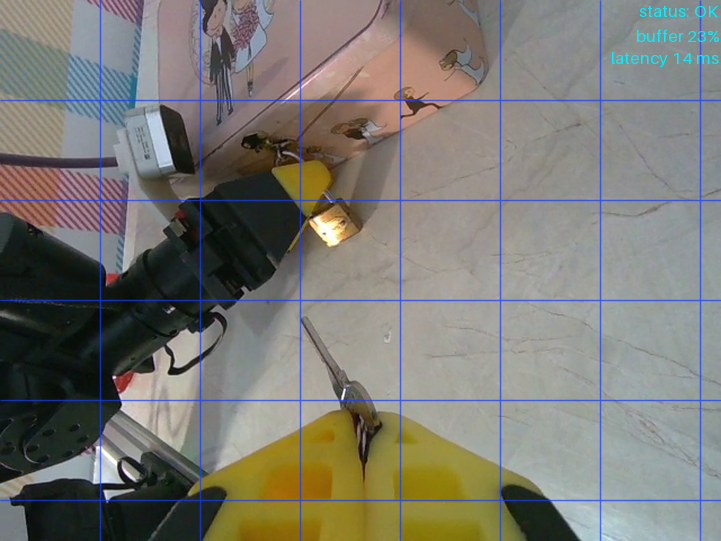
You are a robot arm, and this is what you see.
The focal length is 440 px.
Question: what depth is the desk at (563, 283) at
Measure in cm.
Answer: The depth is 21.1 centimeters.

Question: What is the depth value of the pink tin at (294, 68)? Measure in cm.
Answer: 23.3 centimeters from the camera.

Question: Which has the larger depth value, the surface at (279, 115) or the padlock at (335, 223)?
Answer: The padlock at (335, 223), it's more distant.

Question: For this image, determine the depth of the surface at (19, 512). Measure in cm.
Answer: Maybe 35.3 centimeters.

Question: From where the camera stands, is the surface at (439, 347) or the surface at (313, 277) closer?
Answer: The surface at (439, 347) sits closer.

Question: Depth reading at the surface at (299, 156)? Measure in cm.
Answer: The depth is 29.5 centimeters.

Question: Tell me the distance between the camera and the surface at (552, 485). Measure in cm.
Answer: 20.8 centimeters from the camera.

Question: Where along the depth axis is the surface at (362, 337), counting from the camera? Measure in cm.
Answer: Maybe 30.1 centimeters.

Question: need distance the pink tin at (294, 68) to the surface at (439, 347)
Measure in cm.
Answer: Around 17.4 centimeters, point to point.

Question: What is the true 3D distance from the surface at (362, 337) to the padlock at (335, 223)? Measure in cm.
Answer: Roughly 7.9 centimeters in a straight line.

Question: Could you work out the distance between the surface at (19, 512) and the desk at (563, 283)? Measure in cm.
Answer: Around 43.8 centimeters, point to point.

